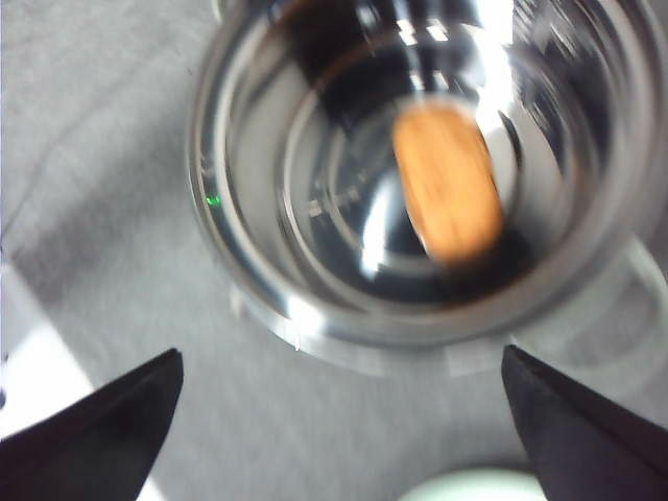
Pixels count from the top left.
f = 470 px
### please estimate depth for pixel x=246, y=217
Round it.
27 centimeters

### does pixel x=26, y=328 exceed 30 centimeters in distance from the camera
Yes

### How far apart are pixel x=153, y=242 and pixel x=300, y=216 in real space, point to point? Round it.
16 centimeters

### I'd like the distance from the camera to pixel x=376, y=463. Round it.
33 centimeters

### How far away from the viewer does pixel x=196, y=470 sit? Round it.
37 centimeters

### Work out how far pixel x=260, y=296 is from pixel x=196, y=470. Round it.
21 centimeters

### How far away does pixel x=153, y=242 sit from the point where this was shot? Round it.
41 centimeters

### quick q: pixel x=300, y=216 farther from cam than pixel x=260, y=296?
Yes

